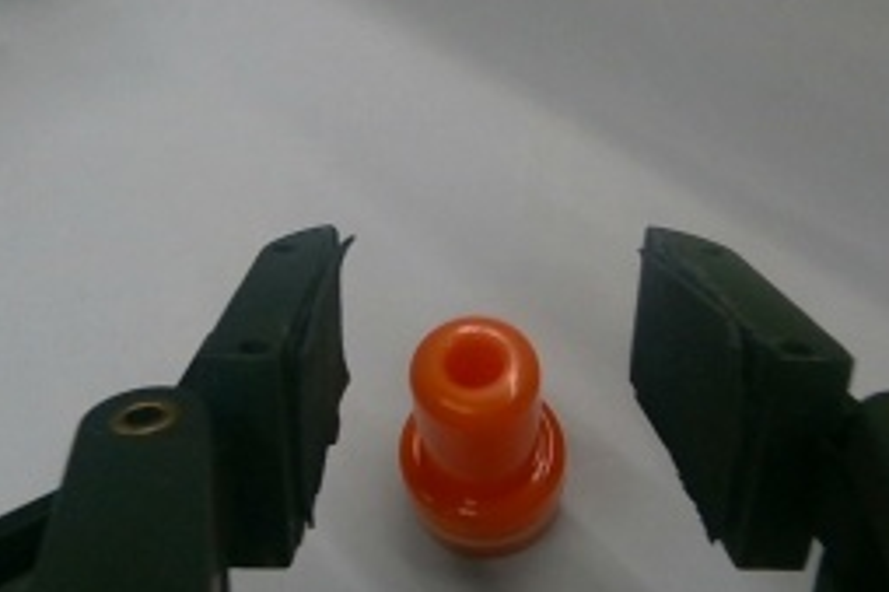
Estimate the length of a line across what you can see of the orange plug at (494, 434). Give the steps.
Real span ≈ 2.5 cm
Edges: (404, 434), (561, 434)
Apparent span = 561 - 404 = 157 px
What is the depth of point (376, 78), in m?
0.206
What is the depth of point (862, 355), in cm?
14.0
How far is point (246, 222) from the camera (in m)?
0.175
